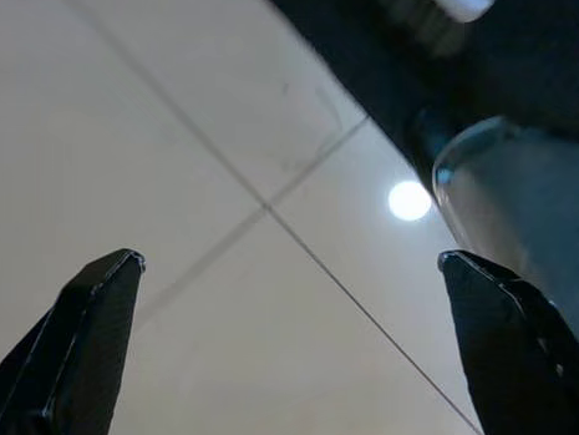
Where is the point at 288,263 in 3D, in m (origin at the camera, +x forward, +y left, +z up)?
(0.683, 0.003, -0.061)

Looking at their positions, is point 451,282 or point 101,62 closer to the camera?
point 451,282

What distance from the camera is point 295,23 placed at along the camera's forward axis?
0.57 meters

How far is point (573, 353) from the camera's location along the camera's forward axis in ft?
0.25

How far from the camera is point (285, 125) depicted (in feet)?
2.05

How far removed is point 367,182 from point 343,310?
18.1 cm

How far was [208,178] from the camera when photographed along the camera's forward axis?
26.01 inches

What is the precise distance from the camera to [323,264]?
679mm

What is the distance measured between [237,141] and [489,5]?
1.051ft

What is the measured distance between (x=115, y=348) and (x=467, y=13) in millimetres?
538

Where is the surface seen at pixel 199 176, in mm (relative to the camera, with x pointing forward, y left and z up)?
(662, 119, 55)

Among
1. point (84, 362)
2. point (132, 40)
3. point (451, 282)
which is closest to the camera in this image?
point (84, 362)

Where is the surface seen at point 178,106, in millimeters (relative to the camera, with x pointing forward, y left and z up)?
(636, 142, 142)

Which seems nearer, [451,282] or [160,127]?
[451,282]

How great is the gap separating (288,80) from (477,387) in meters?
0.54

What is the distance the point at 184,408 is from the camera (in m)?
0.78

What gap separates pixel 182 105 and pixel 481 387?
0.59m

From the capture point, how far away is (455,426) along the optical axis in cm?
74.4

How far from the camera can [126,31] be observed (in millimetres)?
603

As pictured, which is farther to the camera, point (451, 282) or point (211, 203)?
point (211, 203)

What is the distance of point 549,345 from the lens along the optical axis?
0.257 feet

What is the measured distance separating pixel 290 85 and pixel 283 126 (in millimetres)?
50

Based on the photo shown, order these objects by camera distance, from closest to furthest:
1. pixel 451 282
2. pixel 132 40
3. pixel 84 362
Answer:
pixel 84 362 → pixel 451 282 → pixel 132 40
